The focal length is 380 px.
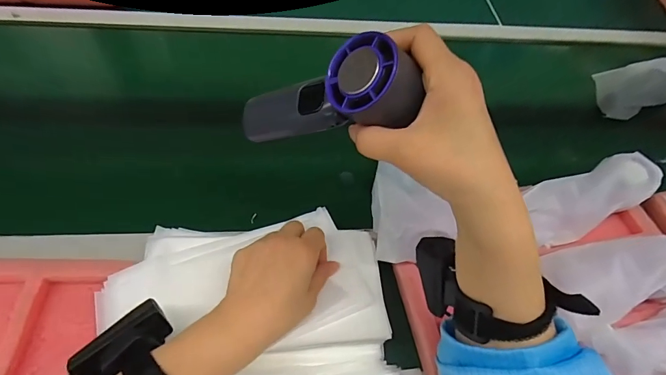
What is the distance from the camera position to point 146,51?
238.2 centimetres

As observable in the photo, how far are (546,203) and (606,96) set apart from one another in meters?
0.297

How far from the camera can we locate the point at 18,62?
4.420ft

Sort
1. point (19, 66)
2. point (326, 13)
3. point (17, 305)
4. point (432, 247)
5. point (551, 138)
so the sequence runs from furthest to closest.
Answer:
point (19, 66), point (326, 13), point (551, 138), point (17, 305), point (432, 247)

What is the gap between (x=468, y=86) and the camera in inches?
8.93

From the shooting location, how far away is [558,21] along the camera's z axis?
1.182 m

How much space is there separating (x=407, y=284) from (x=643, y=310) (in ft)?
0.841

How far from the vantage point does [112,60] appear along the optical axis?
7.286 ft

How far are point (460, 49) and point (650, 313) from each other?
1128 mm

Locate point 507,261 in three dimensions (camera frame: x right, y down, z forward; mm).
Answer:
(109, 46, 240)

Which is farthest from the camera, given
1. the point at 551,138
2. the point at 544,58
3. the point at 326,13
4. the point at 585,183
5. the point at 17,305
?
the point at 544,58

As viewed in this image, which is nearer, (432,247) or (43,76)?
(432,247)

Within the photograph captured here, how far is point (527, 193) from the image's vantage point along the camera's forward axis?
0.447 meters

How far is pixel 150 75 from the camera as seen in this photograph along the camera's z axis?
2.464 metres

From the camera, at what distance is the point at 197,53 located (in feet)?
8.684

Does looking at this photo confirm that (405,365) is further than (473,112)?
Yes

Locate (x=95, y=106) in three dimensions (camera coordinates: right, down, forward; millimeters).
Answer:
(-333, -114, 538)

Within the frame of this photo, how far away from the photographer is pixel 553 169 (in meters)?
0.745

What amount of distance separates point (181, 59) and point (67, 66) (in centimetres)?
122.5

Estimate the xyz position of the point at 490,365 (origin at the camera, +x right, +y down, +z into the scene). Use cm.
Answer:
(11.4, 12.9, 27.8)

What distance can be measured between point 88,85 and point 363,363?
1.719 metres

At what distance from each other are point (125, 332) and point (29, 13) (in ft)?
1.997

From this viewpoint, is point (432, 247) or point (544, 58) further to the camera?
point (544, 58)
